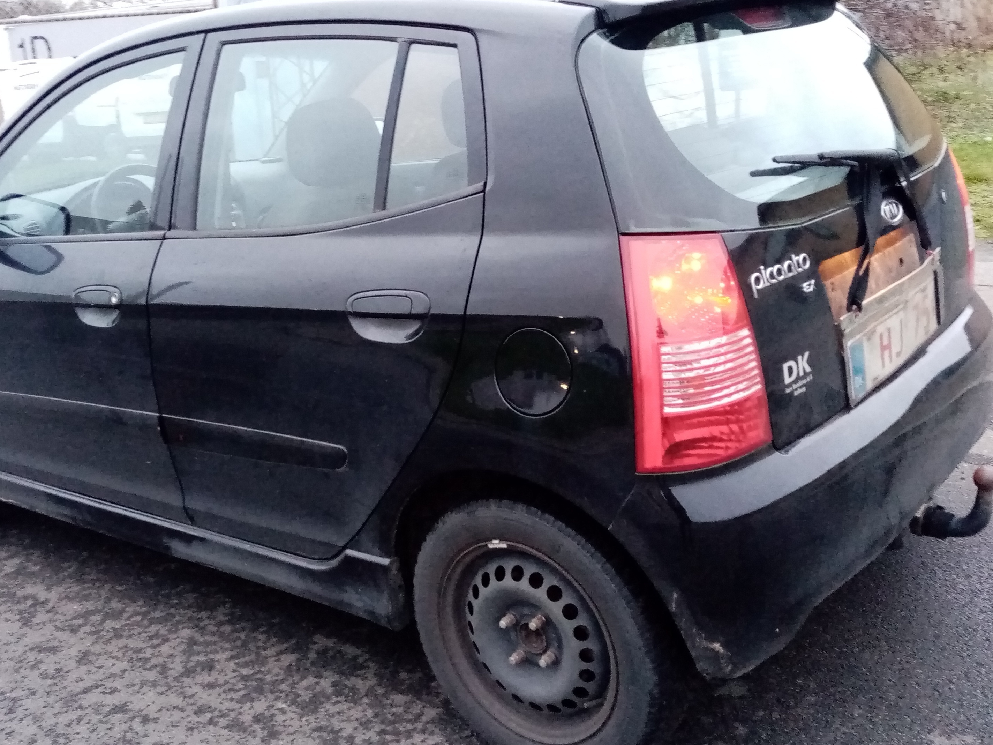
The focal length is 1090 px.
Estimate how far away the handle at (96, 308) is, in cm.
260.5
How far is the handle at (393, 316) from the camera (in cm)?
199.7
